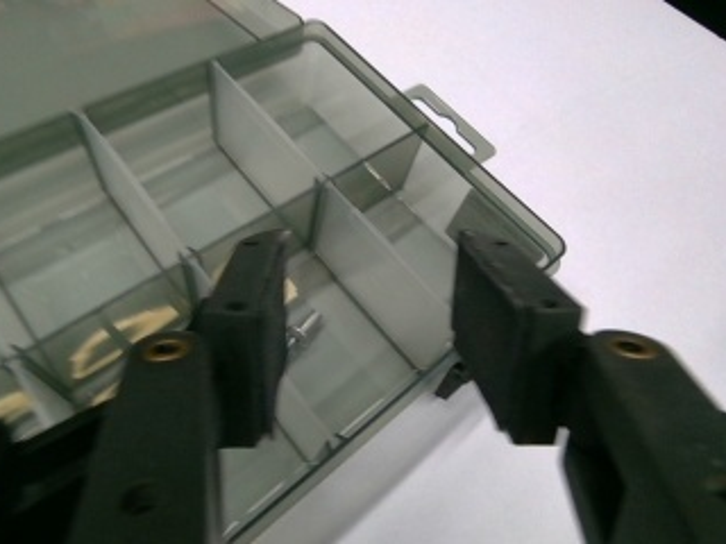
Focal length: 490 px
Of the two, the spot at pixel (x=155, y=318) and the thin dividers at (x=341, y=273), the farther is the thin dividers at (x=341, y=273).
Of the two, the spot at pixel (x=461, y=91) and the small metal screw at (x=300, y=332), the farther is the spot at pixel (x=461, y=91).
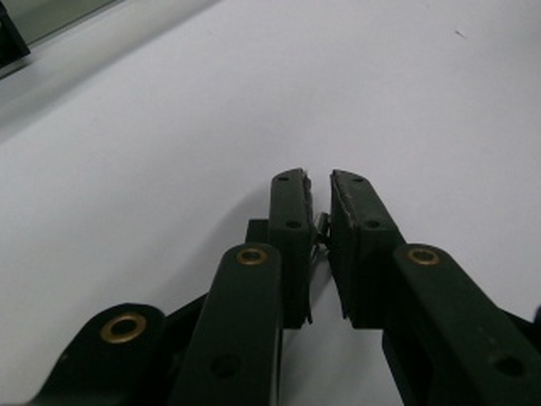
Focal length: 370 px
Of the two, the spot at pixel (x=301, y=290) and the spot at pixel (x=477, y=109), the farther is the spot at pixel (x=477, y=109).
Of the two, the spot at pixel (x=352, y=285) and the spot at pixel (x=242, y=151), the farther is the spot at pixel (x=242, y=151).
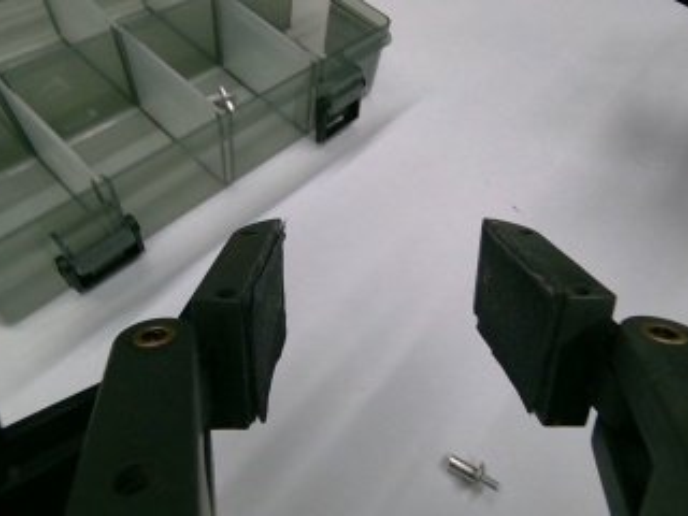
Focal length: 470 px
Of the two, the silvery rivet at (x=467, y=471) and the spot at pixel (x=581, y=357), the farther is the silvery rivet at (x=467, y=471).
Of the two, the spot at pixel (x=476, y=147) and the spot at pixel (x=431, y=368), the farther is the spot at pixel (x=476, y=147).
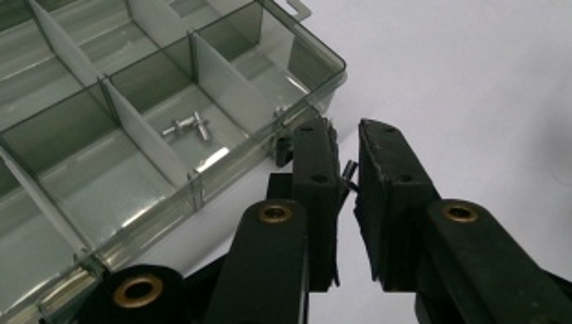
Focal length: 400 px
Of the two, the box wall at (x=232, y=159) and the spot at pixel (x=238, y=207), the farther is the spot at pixel (x=238, y=207).
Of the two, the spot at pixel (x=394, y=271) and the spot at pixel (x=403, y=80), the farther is the spot at pixel (x=403, y=80).
